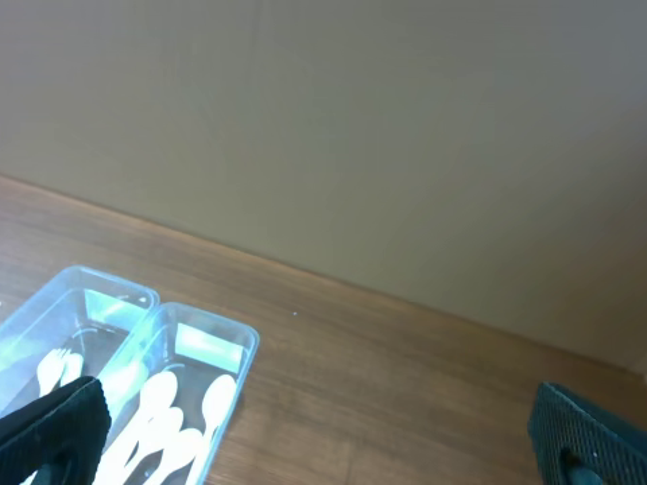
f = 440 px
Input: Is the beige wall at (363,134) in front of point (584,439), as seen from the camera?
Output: Nope
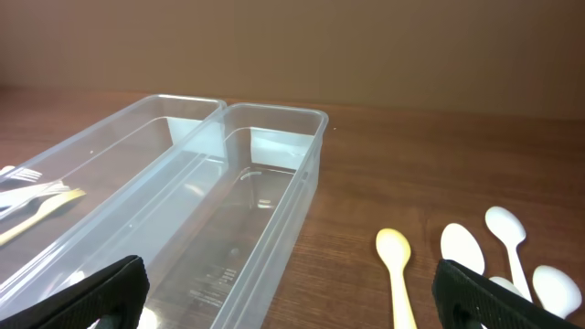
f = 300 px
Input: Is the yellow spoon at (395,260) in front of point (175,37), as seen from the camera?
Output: Yep
